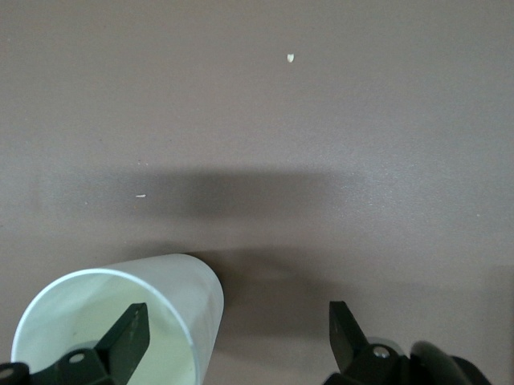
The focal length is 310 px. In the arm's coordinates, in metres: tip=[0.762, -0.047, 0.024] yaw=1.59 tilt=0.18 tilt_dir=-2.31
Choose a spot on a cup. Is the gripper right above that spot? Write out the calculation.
Cup: pixel (67, 318)
Where the gripper would land: (247, 290)
Offset right in the picture ≈ -0.073 m
Offset up in the picture ≈ 0.003 m
Picture right, in the arm's axes = (cos(yaw), sin(yaw)) = (cos(1.59), sin(1.59)) = (-0.019, 1.000)
Picture up, in the arm's axes = (-sin(yaw), cos(yaw)) = (-1.000, -0.019)
Move = offset right * picture right + offset up * picture up = -0.073 * (-0.019, 1.000) + 0.003 * (-1.000, -0.019) = (-0.002, -0.073) m
Target = tip + move = (0.762, -0.047) + (-0.002, -0.073) = (0.760, -0.120) m
Distance to move = sqrt((-0.002)^2 + (-0.073)^2) = 0.073 m
Lined up (within 0.02 m)? 0.073 >= 0.02, so no
